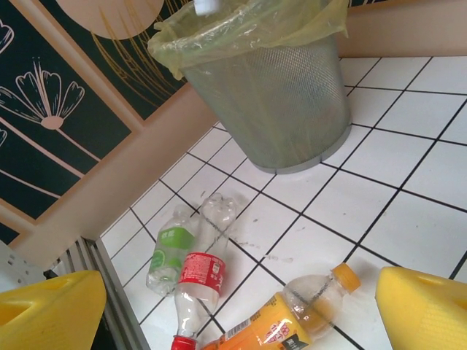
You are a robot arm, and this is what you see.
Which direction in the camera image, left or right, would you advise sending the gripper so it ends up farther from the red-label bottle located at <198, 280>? right
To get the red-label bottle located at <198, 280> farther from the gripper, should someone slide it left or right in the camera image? left
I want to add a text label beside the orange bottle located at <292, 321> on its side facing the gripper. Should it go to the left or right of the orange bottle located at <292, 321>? left
